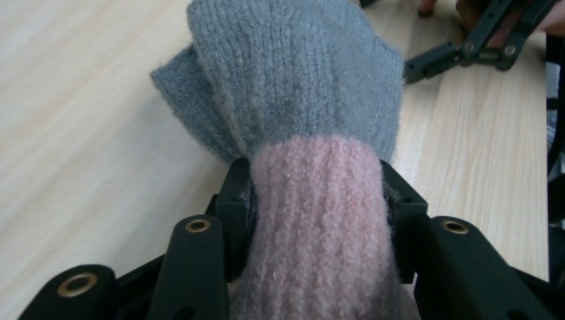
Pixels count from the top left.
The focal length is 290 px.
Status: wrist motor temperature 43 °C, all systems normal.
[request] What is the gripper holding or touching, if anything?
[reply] A grey and pink ribbed knit item
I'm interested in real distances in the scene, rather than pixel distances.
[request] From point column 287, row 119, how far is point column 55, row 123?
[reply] Approximately 14.6cm
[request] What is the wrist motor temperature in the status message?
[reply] The wrist motor temperature is 43 °C.
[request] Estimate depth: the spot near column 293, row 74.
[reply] Approximately 8.8cm
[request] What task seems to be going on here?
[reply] Handling a knitted item on a table
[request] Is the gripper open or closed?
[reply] It is partly open, with its jaws on either side of the knit fabric.
